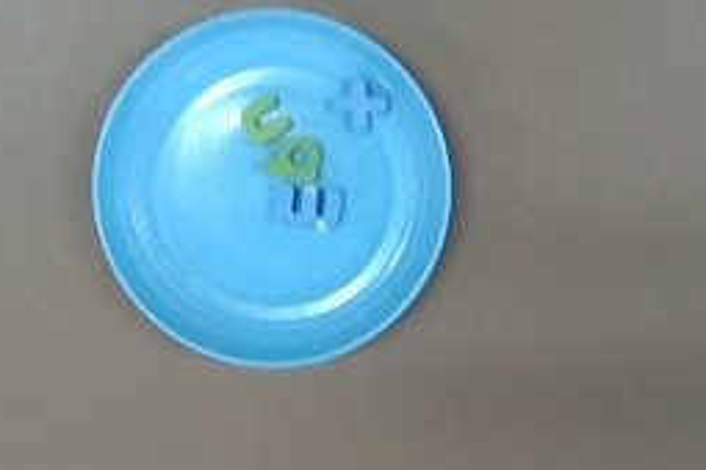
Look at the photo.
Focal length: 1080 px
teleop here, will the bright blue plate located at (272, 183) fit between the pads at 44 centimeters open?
Yep
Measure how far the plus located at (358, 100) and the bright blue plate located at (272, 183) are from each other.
6.8 centimeters
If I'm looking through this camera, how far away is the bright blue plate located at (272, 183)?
61.7 centimeters
